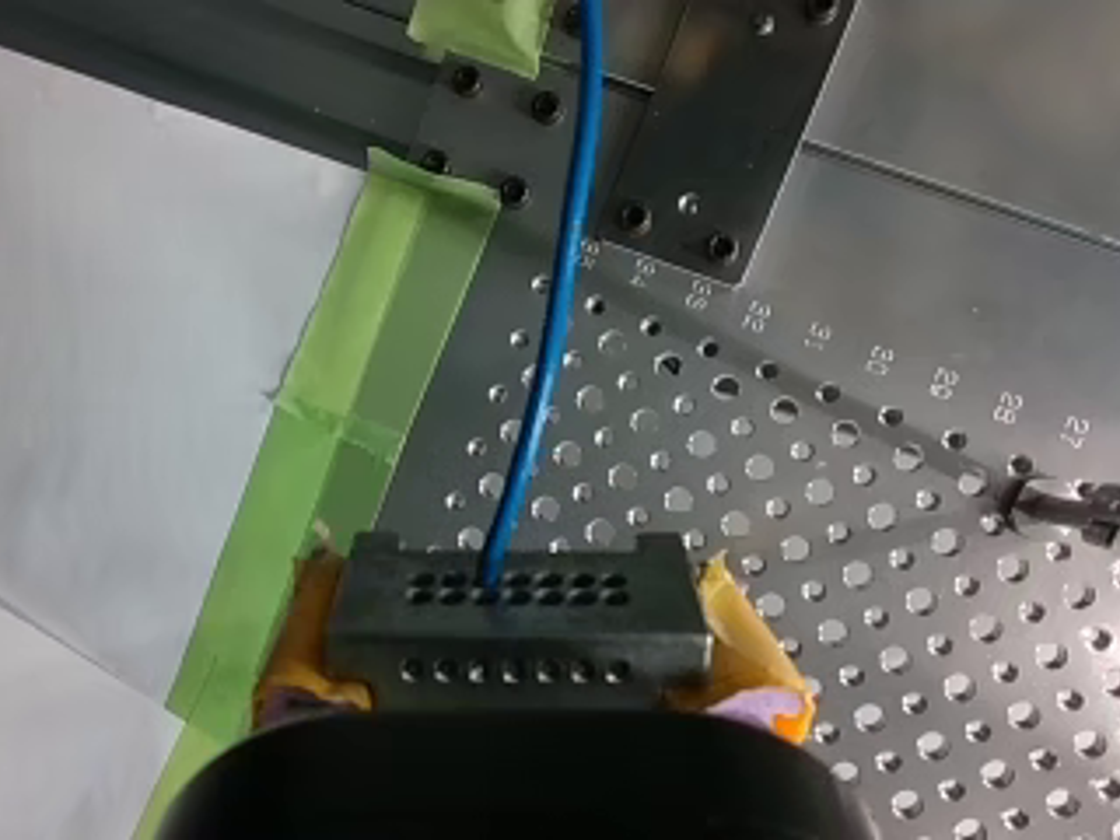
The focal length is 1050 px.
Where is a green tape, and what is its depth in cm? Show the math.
Pixel: (505, 43)
Endpoints: (418, 40), (544, 40)
Size in pixels = 544 − 418 = 126 px
Actual size ≈ 4.5 cm
Depth = focal length × actual size ÷ size in pixels = 1050 × 4.5 ÷ 126 = 37.5 cm
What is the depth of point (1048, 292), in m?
0.32
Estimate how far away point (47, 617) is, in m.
0.40
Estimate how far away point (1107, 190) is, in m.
0.32
